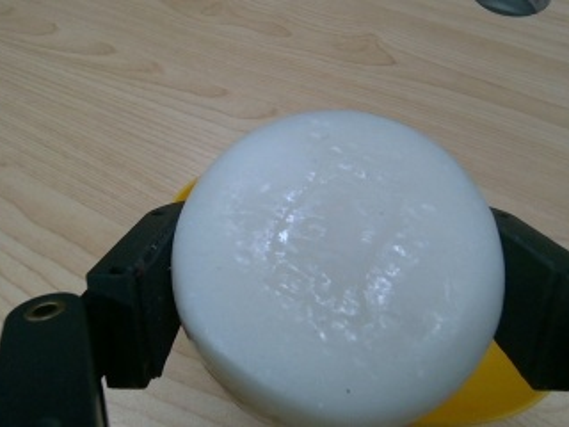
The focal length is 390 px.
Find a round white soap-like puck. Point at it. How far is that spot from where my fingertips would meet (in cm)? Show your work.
Where the fingertips would meet: pixel (323, 235), depth ~ 11.2 cm
Round white soap-like puck: pixel (338, 255), depth ~ 6.9 cm
Ahead = object depth - fingertip depth = 6.9 - 11.2 = -4.3 cm
Right of the fingertips ~ -0.1 cm
Down from the fingertips ~ 0.1 cm
Straight-line distance = sqrt(ahead**2 + right**2 + down**2) = sqrt((-4.3)**2 + (-0.1)**2 + 0.1**2) = 4.3 cm
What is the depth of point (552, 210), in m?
0.183
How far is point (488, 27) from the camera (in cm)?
23.5
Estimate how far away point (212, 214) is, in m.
0.075
